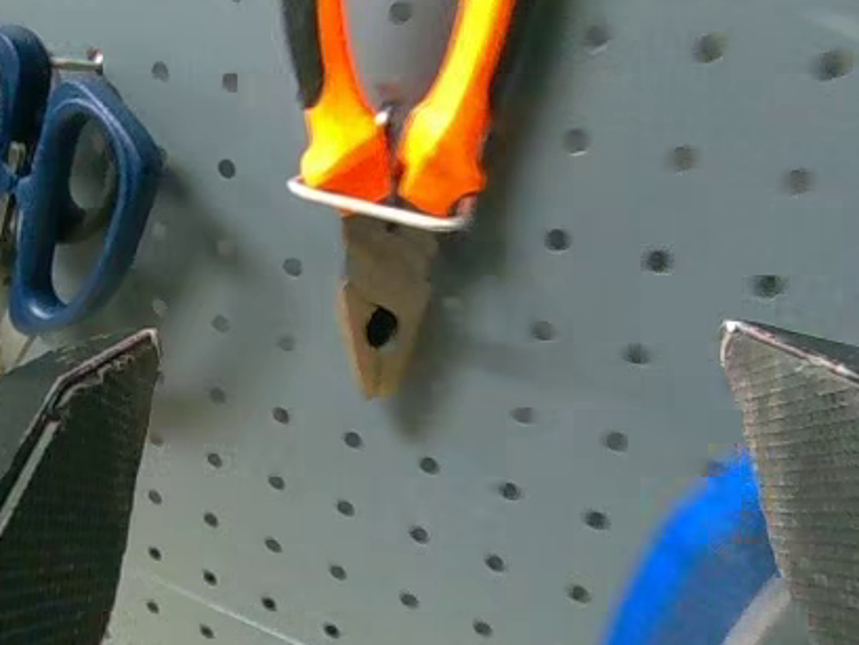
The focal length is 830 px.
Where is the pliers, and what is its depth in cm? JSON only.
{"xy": [402, 183], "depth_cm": 20.5}
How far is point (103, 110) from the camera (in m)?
0.22
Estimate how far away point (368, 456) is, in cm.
26.0
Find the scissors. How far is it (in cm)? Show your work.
Position in the image: (1, 246)
Opposite edges: (14, 29), (74, 323)
Size in the image = √((74 - 14)² + (323 - 29)²) = 300 px
Physical size ≈ 8.6 cm
Depth = focal length × physical size / size in the image = 830 × 8.6 / 300 = 23.8 cm
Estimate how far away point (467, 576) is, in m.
0.26
